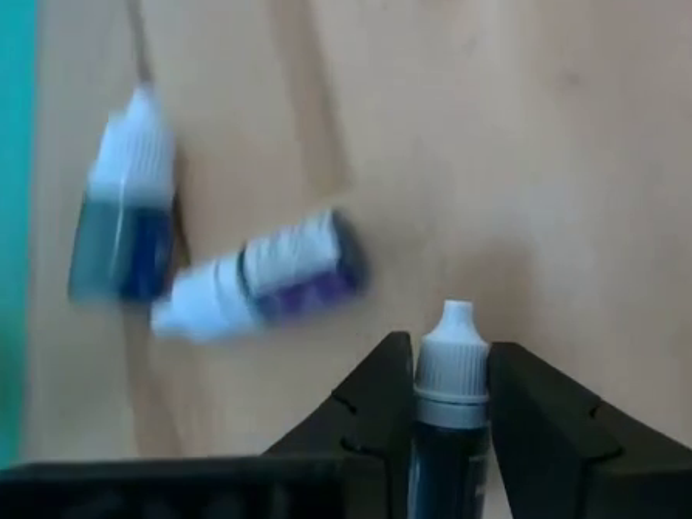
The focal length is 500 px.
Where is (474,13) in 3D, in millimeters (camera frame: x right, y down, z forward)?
(29, -56, 112)

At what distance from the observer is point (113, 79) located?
13.1 centimetres

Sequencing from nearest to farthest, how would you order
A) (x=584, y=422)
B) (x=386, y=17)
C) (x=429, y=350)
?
1. (x=584, y=422)
2. (x=429, y=350)
3. (x=386, y=17)

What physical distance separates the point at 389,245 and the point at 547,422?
0.055m

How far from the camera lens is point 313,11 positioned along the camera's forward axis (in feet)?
0.395

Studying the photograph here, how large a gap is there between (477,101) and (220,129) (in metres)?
0.061

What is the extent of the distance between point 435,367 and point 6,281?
0.106 m

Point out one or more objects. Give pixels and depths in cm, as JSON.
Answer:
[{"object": "white cap", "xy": [451, 350], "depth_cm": 9.4}]

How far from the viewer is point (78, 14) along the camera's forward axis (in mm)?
134

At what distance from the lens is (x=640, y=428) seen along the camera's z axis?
6.1cm

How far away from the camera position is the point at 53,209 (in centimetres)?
13.3

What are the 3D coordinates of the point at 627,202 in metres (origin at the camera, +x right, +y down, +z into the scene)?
(0.061, -0.013, 0.102)

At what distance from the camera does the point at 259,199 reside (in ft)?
0.397

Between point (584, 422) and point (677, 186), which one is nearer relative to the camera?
point (584, 422)

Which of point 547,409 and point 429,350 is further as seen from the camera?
point 429,350

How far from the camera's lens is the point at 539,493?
74 millimetres

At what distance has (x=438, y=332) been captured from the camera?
0.097 metres
